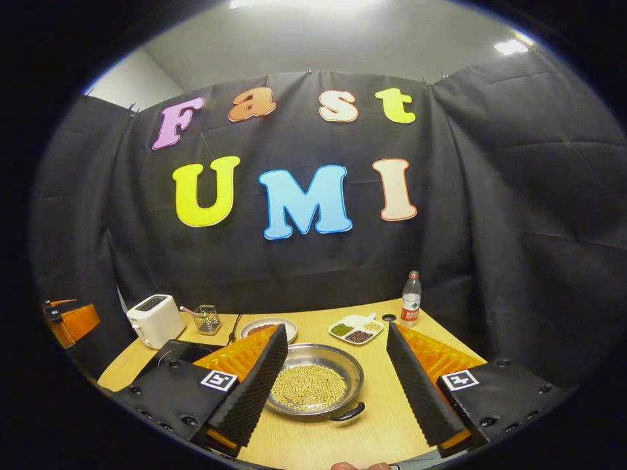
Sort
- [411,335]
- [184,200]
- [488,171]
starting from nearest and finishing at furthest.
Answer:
1. [411,335]
2. [488,171]
3. [184,200]

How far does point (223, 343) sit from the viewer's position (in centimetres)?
60.3

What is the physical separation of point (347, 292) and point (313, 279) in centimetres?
16.5

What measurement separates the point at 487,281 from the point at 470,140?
72.4 cm

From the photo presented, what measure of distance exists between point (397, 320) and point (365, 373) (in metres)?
0.305

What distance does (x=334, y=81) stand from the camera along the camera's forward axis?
0.847 meters

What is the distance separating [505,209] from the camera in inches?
21.53

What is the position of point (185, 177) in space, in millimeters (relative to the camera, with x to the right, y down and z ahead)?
(-603, -300, 817)

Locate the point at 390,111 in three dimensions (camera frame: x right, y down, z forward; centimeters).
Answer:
(37.7, -73.7, 86.6)

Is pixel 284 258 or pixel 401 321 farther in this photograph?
pixel 284 258

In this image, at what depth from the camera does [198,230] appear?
2.772 ft

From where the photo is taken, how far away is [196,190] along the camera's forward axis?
844mm

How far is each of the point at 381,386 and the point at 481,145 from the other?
3.539 ft

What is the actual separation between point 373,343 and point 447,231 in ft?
2.111

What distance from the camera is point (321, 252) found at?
0.870m

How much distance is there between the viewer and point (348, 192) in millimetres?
865

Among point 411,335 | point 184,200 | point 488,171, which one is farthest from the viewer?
point 184,200

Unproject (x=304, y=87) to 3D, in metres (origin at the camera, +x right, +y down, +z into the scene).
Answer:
(-0.077, -0.868, 0.840)

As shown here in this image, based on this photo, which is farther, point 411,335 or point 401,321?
point 401,321

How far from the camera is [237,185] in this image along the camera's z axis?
84.3 cm

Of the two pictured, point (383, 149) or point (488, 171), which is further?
point (383, 149)

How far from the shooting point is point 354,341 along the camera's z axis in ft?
1.888

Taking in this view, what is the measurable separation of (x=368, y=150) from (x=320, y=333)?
2.908 ft
